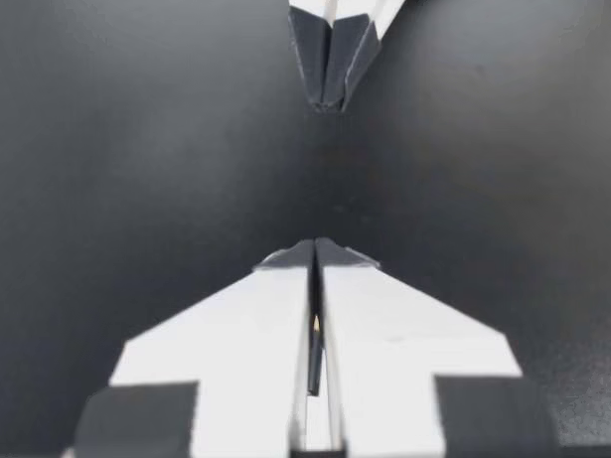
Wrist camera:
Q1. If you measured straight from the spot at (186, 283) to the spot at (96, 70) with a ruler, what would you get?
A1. 19 cm

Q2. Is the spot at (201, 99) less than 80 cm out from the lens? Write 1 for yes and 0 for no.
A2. 1

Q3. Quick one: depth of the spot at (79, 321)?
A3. 34 cm

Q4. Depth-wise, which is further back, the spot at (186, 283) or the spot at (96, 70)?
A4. the spot at (96, 70)

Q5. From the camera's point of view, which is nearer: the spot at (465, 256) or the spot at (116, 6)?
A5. the spot at (465, 256)

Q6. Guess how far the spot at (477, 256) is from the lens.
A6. 37 cm

